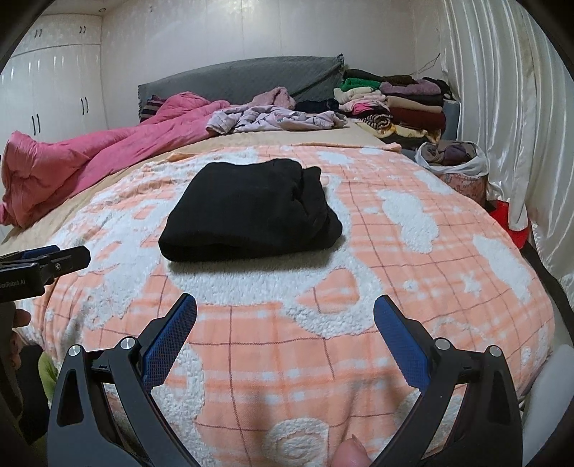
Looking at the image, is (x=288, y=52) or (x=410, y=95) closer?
(x=410, y=95)

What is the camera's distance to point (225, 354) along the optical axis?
0.518 feet

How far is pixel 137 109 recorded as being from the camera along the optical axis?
1851 mm

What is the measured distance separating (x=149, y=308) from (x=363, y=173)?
0.468 meters

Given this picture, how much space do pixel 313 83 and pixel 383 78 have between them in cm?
66.3

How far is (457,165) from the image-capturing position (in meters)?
1.033

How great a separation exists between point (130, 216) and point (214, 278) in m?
0.274

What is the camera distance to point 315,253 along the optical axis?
24.4 cm

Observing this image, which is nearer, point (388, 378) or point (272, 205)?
point (388, 378)

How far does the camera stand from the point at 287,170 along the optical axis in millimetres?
314

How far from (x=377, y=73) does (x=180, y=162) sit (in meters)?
2.208

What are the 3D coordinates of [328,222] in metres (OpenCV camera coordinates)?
(0.047, -0.015, 0.239)

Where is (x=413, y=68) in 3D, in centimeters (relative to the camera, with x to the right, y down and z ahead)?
(137.0, -179.2, 153.6)

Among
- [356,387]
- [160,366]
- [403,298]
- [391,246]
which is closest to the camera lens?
[160,366]

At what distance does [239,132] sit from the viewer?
1.015m

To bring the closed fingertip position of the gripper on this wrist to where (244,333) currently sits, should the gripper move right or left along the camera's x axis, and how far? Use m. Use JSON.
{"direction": "left", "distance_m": 0.036}

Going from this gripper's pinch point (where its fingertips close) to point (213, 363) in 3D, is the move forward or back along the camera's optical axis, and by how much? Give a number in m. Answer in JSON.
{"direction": "forward", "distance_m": 0.022}

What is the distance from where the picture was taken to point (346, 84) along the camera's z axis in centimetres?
147.4

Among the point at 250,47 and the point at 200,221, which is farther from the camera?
the point at 250,47

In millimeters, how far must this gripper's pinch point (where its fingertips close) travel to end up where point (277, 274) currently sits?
96

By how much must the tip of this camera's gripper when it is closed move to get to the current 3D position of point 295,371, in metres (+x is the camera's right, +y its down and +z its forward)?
(0.007, 0.068, 0.016)

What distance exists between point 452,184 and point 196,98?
81.03 inches

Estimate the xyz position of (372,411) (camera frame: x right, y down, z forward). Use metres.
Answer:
(0.064, 0.128, 0.113)

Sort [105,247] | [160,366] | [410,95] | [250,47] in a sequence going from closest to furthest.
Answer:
[160,366]
[105,247]
[410,95]
[250,47]

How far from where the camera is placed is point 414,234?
26.7 cm

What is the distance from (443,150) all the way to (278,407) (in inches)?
63.52

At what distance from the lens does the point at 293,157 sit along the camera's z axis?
575 millimetres
